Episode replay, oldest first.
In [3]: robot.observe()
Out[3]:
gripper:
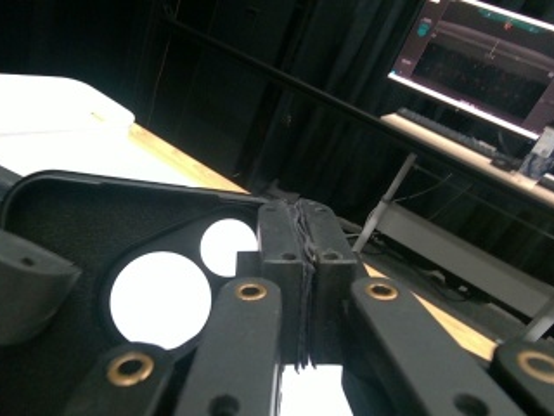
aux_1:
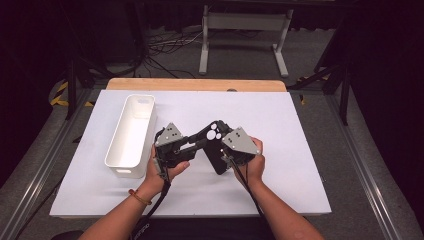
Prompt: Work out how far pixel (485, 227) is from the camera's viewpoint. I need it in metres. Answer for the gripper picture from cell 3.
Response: about 1.82 meters

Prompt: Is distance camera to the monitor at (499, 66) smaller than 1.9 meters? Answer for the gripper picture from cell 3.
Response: yes

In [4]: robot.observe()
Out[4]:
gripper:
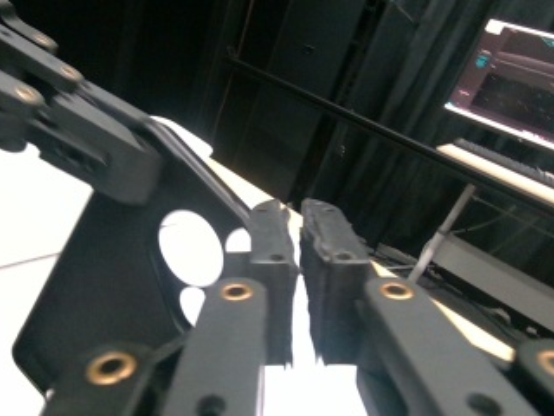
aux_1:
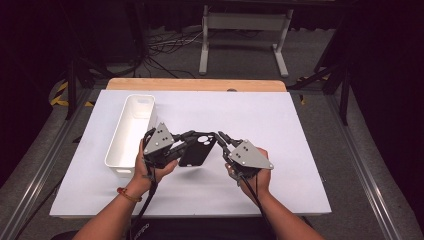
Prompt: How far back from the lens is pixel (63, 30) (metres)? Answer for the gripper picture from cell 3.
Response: about 1.12 meters

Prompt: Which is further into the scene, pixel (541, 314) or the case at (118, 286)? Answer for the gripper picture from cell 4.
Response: pixel (541, 314)

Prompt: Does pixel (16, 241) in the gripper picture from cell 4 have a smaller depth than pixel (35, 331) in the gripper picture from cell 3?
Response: no

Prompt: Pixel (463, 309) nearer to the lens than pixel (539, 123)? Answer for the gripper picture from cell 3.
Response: no

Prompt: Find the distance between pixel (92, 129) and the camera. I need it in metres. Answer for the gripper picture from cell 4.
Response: about 0.11 meters

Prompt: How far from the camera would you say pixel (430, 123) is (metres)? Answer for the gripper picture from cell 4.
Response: about 1.95 meters

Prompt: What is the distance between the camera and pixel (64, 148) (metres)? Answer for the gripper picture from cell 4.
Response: about 0.11 meters

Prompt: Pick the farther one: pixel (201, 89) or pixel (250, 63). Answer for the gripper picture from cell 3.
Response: pixel (201, 89)

